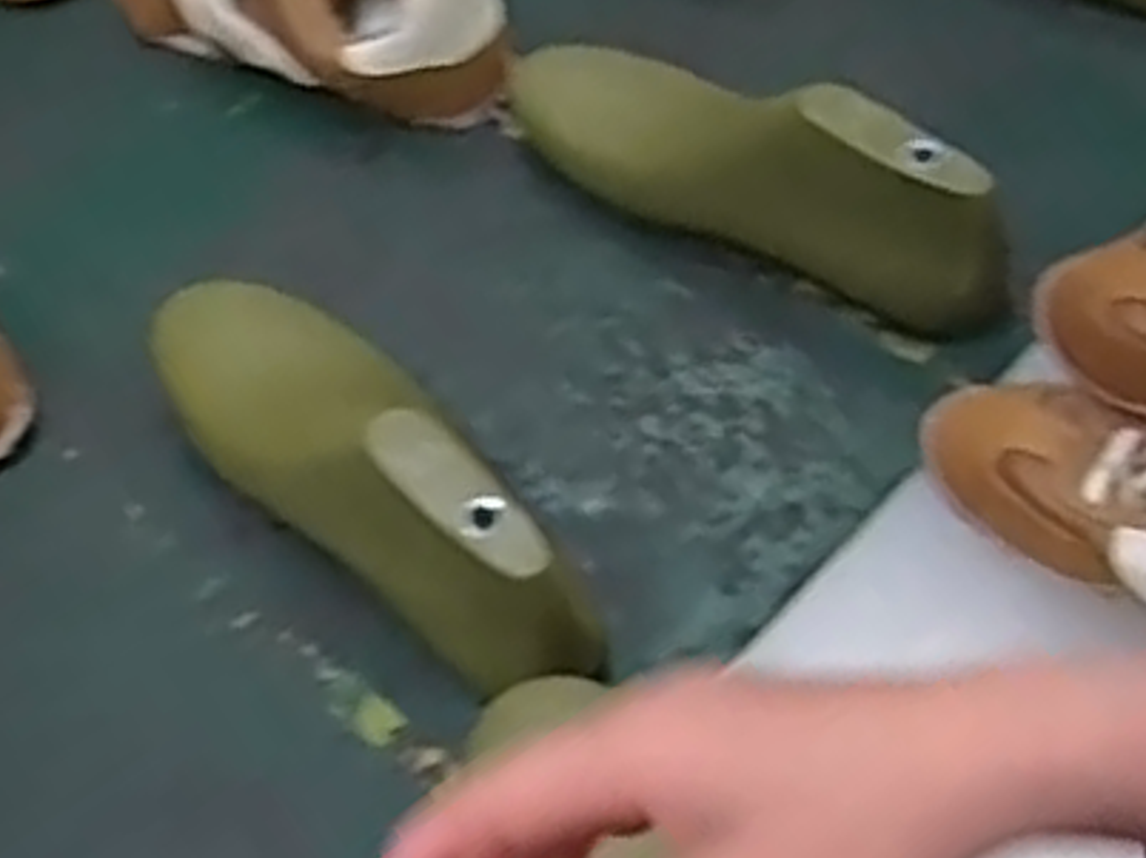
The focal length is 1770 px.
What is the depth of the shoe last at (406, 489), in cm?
68.9
